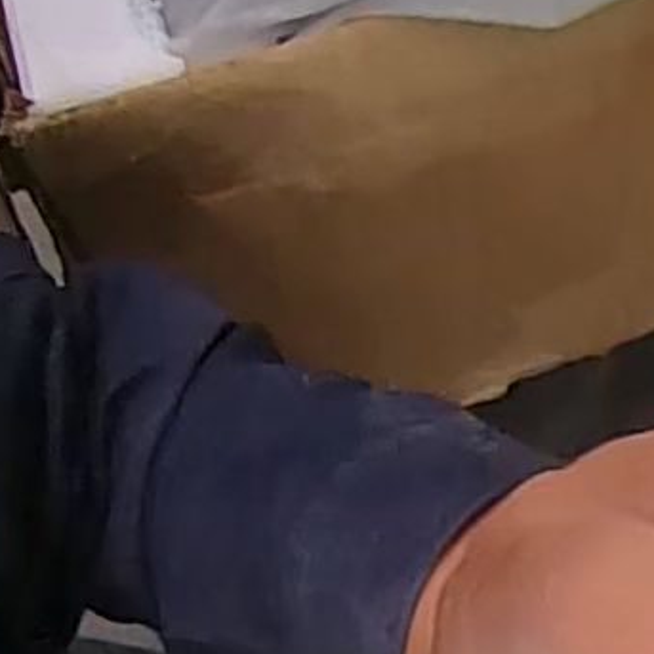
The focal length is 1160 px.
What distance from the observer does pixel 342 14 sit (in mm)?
426

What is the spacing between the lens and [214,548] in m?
0.33

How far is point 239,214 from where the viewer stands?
0.46 meters

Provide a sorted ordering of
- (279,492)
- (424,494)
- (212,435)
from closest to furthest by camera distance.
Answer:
(424,494) → (279,492) → (212,435)

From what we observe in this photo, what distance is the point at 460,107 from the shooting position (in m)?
0.45

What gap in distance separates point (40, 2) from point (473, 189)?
0.19 m

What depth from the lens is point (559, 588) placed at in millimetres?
146

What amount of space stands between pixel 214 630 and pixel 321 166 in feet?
0.65

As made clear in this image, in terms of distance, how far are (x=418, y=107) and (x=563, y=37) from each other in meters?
0.06

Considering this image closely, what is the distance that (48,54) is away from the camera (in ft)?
1.46

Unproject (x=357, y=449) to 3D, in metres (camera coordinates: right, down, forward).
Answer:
(0.008, 0.032, 0.307)

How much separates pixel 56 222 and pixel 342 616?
0.23m

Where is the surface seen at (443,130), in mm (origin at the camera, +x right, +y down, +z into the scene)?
(46, -78, 456)

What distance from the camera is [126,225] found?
0.46m

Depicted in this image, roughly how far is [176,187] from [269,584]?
19.0 cm

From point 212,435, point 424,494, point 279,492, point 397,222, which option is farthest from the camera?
point 397,222

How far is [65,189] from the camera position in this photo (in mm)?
438

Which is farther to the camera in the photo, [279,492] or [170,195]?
[170,195]

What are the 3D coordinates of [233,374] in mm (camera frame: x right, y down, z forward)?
(-28, 14, 357)

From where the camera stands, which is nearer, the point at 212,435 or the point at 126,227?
the point at 212,435

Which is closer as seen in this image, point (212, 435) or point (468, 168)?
point (212, 435)

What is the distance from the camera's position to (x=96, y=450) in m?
0.35

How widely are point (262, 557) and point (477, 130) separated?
21.8cm
